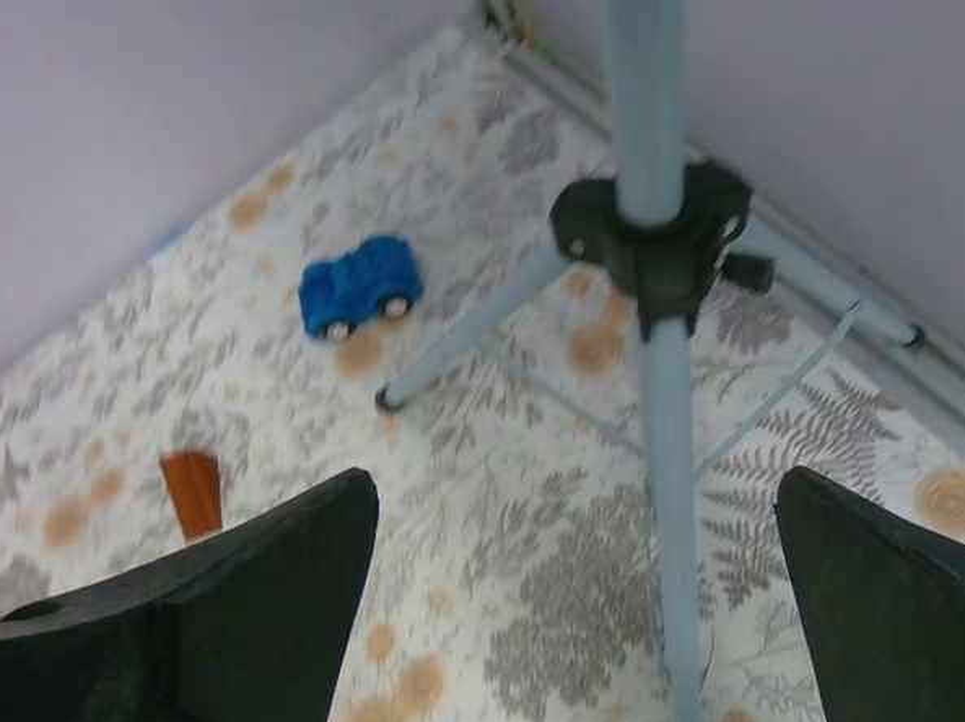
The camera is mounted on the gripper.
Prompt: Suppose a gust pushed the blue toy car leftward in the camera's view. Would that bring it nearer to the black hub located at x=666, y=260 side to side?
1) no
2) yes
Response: 1

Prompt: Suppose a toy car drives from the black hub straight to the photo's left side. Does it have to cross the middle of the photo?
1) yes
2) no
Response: 1

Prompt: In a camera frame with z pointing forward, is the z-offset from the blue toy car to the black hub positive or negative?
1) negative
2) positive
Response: 1

